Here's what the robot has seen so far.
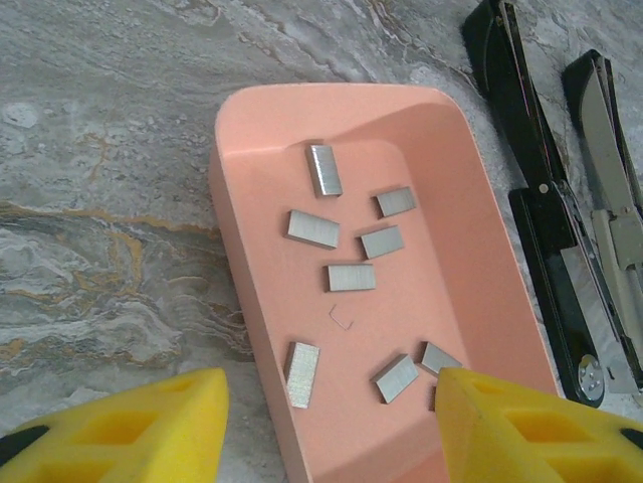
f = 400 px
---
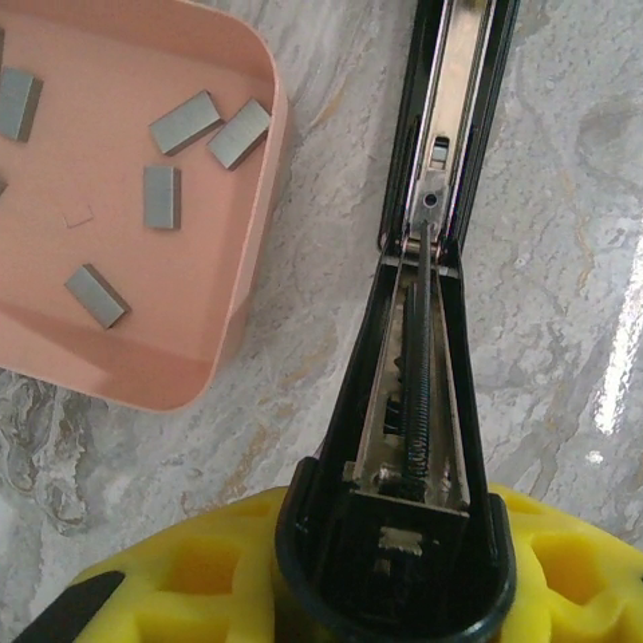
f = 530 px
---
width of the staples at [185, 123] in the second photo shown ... 14 millimetres
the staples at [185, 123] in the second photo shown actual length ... 27 millimetres
